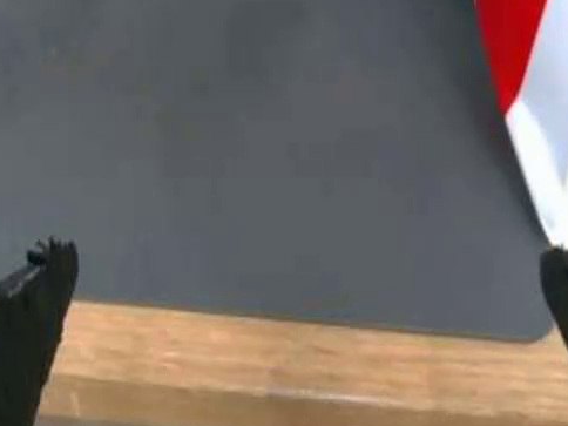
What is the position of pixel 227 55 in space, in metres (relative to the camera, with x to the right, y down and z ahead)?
(-0.030, -0.060, 0.299)

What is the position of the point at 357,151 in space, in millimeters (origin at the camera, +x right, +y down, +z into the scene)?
(32, -19, 253)

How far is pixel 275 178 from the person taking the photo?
244 mm

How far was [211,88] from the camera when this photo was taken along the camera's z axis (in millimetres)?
283

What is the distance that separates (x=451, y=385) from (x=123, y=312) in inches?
4.52

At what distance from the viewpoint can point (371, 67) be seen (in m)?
0.290

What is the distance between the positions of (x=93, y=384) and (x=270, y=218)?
83 millimetres

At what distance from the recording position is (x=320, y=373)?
188 millimetres

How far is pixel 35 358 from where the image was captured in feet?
0.335

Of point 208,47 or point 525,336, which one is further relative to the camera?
point 208,47

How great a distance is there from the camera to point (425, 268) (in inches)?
8.44

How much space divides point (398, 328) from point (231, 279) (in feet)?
0.202

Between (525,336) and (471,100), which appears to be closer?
(525,336)

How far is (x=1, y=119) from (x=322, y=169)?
0.523 feet

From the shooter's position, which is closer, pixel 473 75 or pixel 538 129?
pixel 538 129

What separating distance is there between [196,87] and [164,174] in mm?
50

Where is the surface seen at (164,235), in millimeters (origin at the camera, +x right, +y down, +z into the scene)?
(-48, 7, 227)

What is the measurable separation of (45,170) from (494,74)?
0.632ft

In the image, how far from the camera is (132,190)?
0.795 ft

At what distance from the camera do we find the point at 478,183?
240 millimetres

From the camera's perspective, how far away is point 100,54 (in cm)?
30.4
